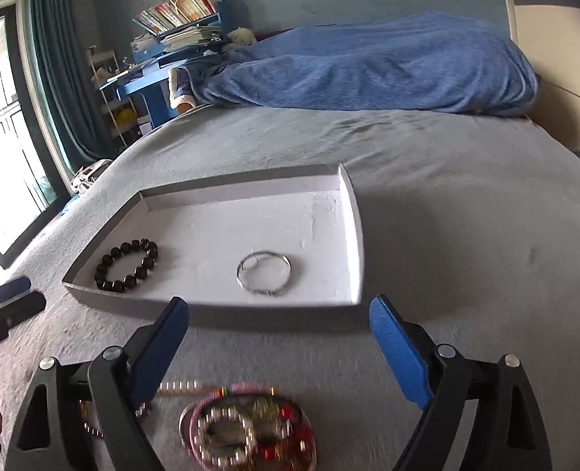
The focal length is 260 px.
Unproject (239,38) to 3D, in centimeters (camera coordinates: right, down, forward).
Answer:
(-29.0, -119.9, 120.4)

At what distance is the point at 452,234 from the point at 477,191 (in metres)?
0.118

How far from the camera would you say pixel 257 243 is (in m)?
0.250

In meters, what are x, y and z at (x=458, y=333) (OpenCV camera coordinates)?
(0.120, 0.069, 0.144)

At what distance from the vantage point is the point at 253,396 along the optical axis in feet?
0.427

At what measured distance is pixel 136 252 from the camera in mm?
268

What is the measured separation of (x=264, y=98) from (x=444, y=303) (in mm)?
856

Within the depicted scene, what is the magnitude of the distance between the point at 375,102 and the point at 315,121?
263 mm

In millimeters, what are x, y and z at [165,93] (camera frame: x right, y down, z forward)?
(-961, -1110, 1610)

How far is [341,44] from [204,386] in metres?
1.080

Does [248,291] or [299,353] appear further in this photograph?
[248,291]

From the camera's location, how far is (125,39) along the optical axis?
1280mm

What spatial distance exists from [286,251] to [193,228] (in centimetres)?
12.6

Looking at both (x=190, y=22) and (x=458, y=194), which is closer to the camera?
(x=458, y=194)

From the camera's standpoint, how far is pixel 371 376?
13.7cm

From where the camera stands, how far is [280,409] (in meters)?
0.121

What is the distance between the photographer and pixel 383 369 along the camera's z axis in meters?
0.139

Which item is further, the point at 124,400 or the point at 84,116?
the point at 84,116

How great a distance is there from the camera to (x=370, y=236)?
0.239 m

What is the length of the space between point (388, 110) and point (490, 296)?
691mm

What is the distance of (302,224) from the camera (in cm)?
26.2

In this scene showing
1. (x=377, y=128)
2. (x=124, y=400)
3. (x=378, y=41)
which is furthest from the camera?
(x=378, y=41)

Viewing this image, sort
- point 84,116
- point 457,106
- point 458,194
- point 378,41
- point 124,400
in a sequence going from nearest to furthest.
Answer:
point 124,400, point 458,194, point 457,106, point 378,41, point 84,116
